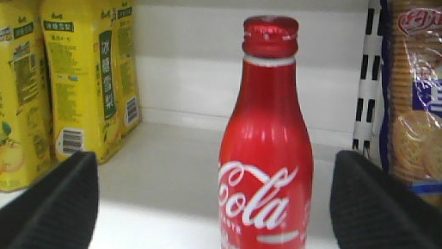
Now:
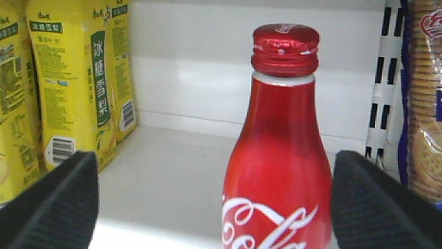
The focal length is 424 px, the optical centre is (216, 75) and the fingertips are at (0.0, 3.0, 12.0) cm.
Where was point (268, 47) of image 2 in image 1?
[256, 33]
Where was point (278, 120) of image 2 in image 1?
[264, 95]
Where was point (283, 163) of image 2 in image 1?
[268, 131]
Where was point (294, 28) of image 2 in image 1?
[277, 18]
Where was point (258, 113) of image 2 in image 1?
[247, 90]
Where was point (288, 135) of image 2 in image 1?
[272, 108]
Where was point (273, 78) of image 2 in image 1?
[259, 60]
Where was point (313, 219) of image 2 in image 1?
[294, 179]
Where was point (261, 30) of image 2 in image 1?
[250, 19]
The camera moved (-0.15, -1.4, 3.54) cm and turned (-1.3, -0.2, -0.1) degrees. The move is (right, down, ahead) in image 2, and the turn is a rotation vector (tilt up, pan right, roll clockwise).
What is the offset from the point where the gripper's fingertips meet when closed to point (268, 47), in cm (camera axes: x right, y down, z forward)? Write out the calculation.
In image 1: (256, 33)
Lens distortion: small
With the camera's turn undone = (256, 33) rotated by (1.3, 0.2, 0.1) degrees = (258, 23)
Shift in y = 23 - 47 = -24 px
Pixels from centre = 23 - 75 = -52 px
Depth = (focal length · move down - pixels from centre · move ahead) / shift = (424 · (-1.4) - (-52) · 3.54) / (-24) = (-593.6 - (-184.08)) / (-24) = -409.52 / (-24) = 17.1 cm
Right of the camera = (x - centre x) · depth / focal length = (268 - 216) · 17.1 / 424 = 2.1 cm
Down from the camera = (y - centre y) · depth / focal length = (47 - 75) · 17.1 / 424 = -1.1 cm
From the fingertips = (right, down, depth) - fingertips = (2.1, -1.1, 17.1) - (0.0, 3.0, 12.0) = (2.1, -4.1, 5.1) cm
Between the fingers? no
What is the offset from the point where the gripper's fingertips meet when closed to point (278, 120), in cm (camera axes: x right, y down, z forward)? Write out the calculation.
In image 1: (264, 95)
Lens distortion: small
With the camera's turn undone = (264, 95) rotated by (1.3, 0.2, 0.1) degrees = (265, 85)
Shift in y = 85 - 120 = -35 px
Pixels from centre = 85 - 75 = 10 px
Depth = (focal length · move down - pixels from centre · move ahead) / shift = (424 · (-1.4) - 10 · 3.54) / (-35) = (-593.6 - 35.4) / (-35) = -629 / (-35) = 18.0 cm
Right of the camera = (x - centre x) · depth / focal length = (278 - 216) · 18.0 / 424 = 2.6 cm
Down from the camera = (y - centre y) · depth / focal length = (120 - 75) · 18.0 / 424 = 1.9 cm
From the fingertips = (right, down, depth) - fingertips = (2.6, 1.9, 18.0) - (0.0, 3.0, 12.0) = (2.6, -1.1, 6.0) cm
Between the fingers? no
